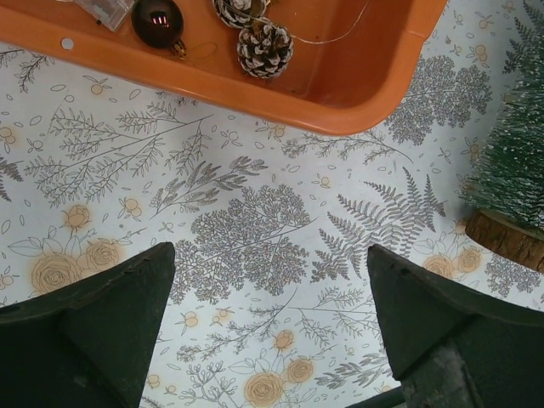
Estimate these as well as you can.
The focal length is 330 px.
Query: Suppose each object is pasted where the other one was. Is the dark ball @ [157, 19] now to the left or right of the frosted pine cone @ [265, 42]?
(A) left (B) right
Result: (B) right
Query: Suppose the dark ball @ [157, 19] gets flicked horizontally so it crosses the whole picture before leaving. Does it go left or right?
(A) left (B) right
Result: (B) right
